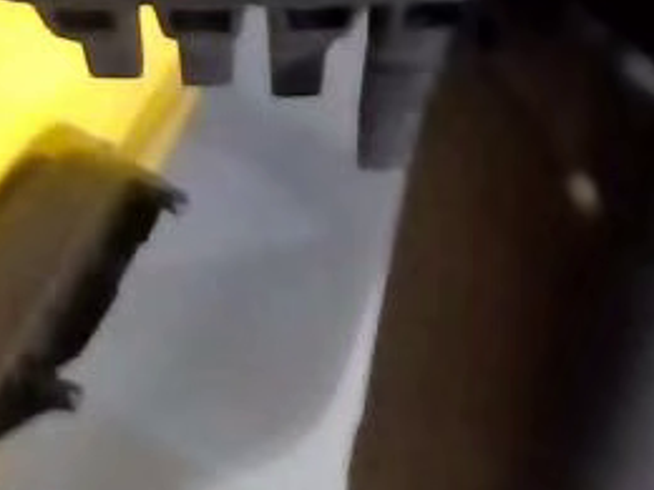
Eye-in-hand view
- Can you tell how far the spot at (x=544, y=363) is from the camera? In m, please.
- 0.051 metres
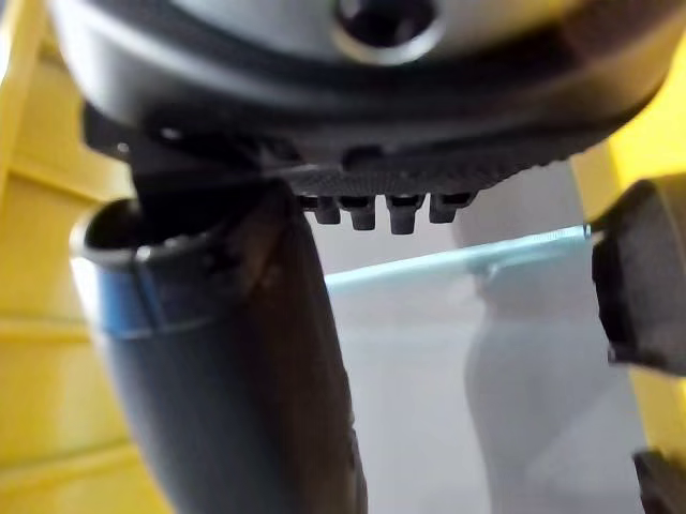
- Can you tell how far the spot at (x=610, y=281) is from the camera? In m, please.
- 0.096 metres
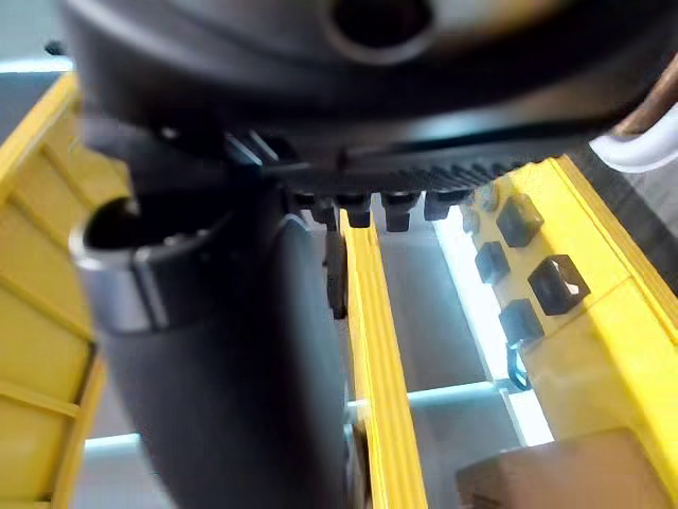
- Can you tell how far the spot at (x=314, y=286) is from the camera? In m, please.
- 0.071 metres
